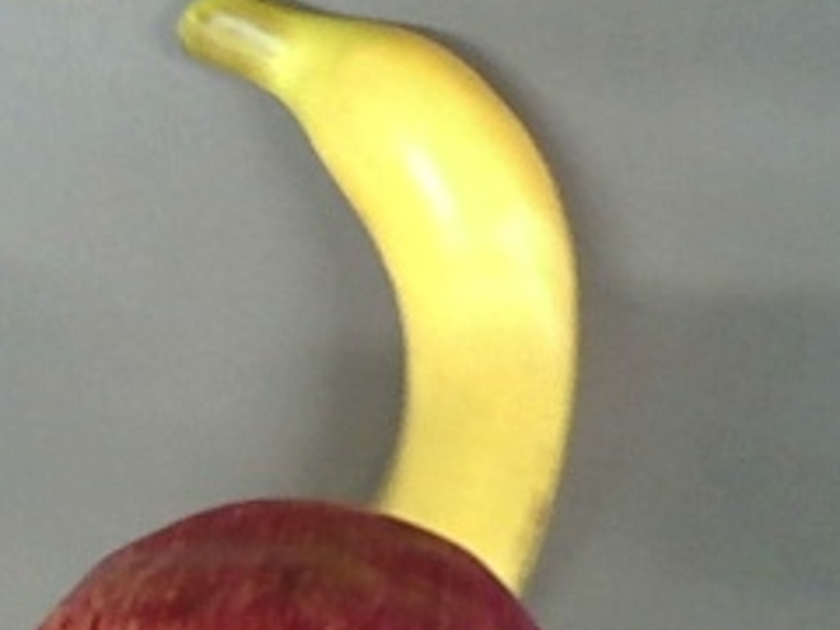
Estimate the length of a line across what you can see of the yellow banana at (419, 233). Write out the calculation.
True size ≈ 11.6 cm
Endpoints: (326, 14), (544, 526)
Size in the image = √((544 − 326)² + (526 − 14)²) = 556 px
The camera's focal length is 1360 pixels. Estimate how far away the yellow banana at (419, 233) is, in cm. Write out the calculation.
Depth = focal length × true size / size in the image = 1360 × 11.6 / 556 = 28.4 cm
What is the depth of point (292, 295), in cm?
31.2
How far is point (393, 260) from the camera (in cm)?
27.7
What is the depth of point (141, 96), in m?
0.301
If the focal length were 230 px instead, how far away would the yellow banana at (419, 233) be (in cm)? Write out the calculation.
Depth = focal length × true size / size in the image = 230 × 11.6 / 556 = 4.8 cm
